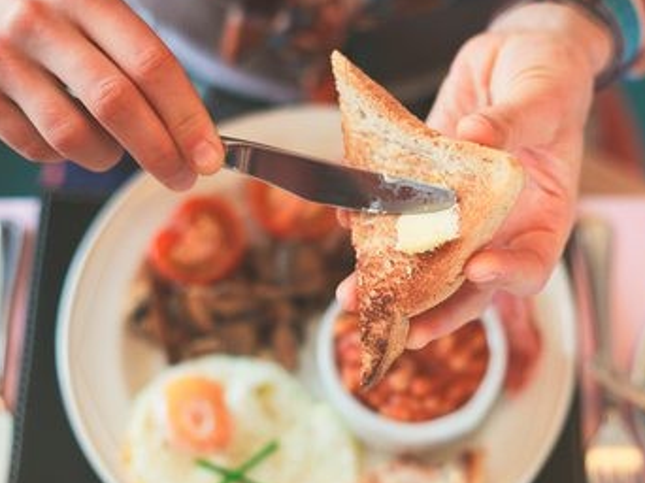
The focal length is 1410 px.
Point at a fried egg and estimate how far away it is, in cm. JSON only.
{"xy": [232, 438], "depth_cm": 72.8}
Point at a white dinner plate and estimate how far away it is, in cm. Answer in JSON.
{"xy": [132, 363], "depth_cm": 74.7}
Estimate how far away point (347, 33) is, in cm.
79.4
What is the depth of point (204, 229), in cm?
76.0
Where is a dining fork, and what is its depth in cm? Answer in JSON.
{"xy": [613, 425], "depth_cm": 71.3}
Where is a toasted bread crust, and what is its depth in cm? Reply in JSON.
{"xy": [378, 234], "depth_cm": 60.4}
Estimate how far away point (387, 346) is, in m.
0.591
